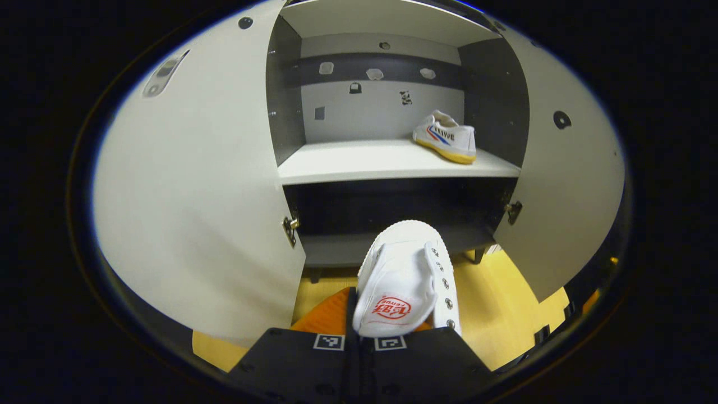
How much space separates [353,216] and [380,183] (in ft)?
0.49

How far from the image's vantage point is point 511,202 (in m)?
0.28

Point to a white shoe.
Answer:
(405, 280)

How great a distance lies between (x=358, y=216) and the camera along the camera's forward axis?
1.533 ft

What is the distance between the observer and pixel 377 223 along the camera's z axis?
1.437 feet

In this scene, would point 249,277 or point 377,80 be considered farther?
point 377,80

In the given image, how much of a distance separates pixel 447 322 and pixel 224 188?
0.694ft

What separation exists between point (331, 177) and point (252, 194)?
4.63 inches

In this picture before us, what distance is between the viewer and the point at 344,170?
25.8 cm

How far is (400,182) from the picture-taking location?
53.7 cm

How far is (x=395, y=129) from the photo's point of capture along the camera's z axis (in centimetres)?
47.1

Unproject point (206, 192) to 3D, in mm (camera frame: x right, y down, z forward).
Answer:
(-126, -11, 106)

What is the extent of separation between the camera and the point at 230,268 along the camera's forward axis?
12.6cm

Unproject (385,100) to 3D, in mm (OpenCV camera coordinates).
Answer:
(69, -330, 418)

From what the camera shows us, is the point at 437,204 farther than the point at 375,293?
Yes

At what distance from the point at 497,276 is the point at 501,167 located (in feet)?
1.16

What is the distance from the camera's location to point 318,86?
0.38m

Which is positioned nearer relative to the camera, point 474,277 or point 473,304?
point 473,304

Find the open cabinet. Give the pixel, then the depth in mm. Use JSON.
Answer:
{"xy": [392, 160], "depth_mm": 301}
